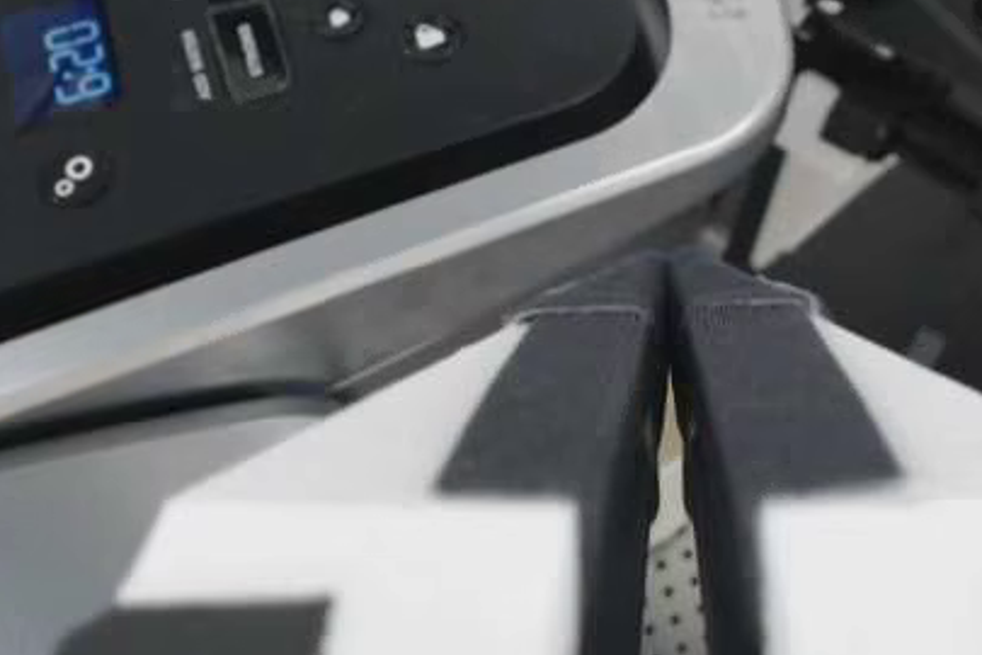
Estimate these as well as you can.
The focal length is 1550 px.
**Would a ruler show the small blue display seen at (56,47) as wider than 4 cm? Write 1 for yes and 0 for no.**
0

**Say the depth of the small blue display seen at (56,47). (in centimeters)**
Around 25.9 cm.

